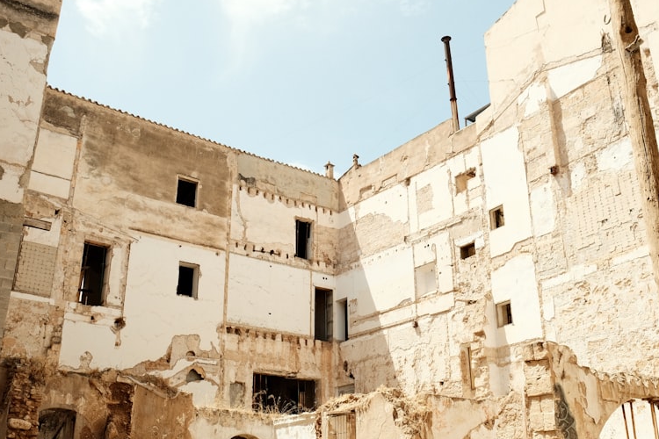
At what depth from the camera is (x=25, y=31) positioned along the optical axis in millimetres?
14158

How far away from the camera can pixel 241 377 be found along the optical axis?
63.1 feet

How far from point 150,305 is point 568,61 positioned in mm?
12165

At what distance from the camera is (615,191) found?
1499 cm

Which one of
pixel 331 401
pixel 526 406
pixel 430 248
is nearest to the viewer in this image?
pixel 526 406

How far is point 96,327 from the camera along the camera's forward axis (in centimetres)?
1745

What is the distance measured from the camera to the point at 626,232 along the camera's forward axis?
47.7 ft

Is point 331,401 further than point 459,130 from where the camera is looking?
No

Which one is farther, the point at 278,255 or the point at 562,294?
the point at 278,255

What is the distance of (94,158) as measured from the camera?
62.7 feet

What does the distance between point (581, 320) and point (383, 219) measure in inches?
313

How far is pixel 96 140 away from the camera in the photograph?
19.3m

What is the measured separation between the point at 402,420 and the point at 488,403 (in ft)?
10.0

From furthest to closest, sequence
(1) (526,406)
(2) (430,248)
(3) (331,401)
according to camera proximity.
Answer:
(2) (430,248) > (3) (331,401) > (1) (526,406)

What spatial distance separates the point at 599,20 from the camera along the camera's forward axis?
1622 centimetres

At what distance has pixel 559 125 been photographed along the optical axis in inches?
661

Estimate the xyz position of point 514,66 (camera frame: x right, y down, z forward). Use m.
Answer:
(4.87, -4.03, 18.58)

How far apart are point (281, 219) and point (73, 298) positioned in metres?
7.00

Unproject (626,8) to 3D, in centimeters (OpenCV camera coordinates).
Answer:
(334, -237, 790)

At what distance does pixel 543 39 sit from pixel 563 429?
10.6 metres

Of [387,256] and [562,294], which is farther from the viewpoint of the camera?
[387,256]

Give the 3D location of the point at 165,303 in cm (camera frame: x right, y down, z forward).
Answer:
(-436, 224, 1882)

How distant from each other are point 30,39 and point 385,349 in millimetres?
11841
